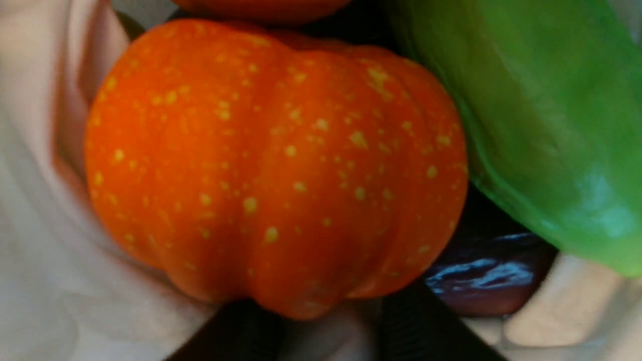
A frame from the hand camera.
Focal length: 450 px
What's the depth of the spot at (287, 285) in this frame in cm? Roughly is fine. Spell it out.
Eight centimetres.

Need depth of the spot at (309, 215) from the camera. (in cm) Roughly is fine. Spell it out.
Eight centimetres.

What's the camera's distance to the spot at (226, 146) in cm? Roughly is fine. Spell it out.
Eight centimetres.

How far away does the spot at (320, 249) sit from the point where this was shot in cm? Roughly is fine. Spell it out.
Eight centimetres.

